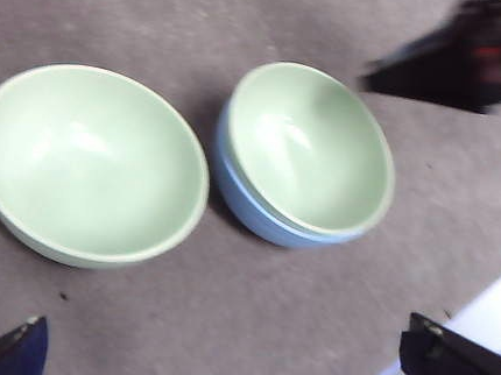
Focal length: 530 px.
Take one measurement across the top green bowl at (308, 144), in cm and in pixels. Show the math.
Physical span ≈ 14.6 cm
Edge pixels: (251, 73), (369, 227)
Span in the image = √((369 - 251)² + (227 - 73)²) = 194 px
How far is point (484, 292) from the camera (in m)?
0.50
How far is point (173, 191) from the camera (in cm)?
36.0
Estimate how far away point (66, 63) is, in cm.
41.5
